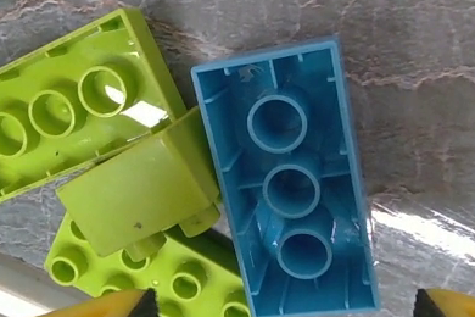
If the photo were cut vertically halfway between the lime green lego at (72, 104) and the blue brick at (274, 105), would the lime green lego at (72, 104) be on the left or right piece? Left
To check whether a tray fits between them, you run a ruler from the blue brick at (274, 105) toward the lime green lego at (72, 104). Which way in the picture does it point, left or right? Left
